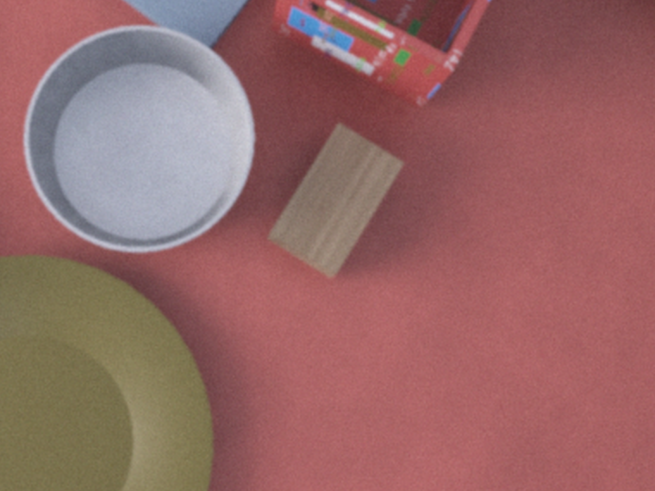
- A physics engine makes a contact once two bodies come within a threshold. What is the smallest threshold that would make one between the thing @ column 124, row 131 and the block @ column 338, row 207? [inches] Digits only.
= 1
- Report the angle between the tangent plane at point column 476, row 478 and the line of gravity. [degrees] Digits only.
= 90
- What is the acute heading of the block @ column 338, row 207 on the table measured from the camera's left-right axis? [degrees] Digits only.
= 58
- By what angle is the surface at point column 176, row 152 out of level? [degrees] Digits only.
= 0
